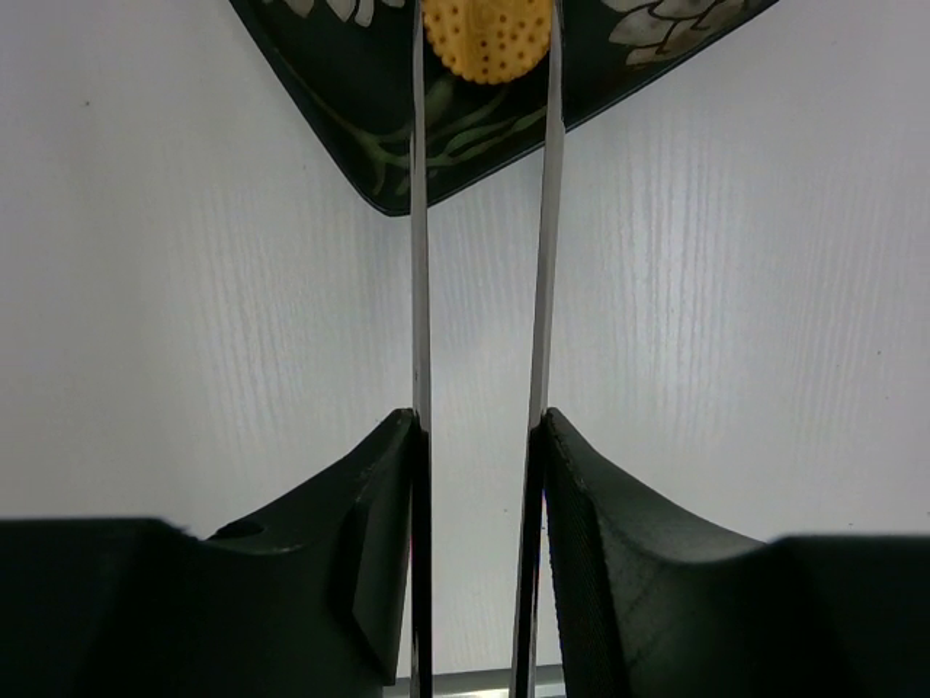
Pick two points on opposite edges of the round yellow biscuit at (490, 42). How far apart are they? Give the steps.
Physical size: about 4.2 cm
Opposite edges: (429, 42), (548, 42)
Size in the image = 548 - 429 = 119 px
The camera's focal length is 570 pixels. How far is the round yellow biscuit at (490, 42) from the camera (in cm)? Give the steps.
Distance = focal length * physical size / size in the image = 570 * 4.2 / 119 = 20.1 cm
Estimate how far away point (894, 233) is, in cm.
25.1
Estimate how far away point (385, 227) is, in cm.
24.1
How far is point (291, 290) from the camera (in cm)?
24.7
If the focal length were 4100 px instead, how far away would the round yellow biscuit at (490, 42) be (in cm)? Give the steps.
Distance = focal length * physical size / size in the image = 4100 * 4.2 / 119 = 144.7 cm
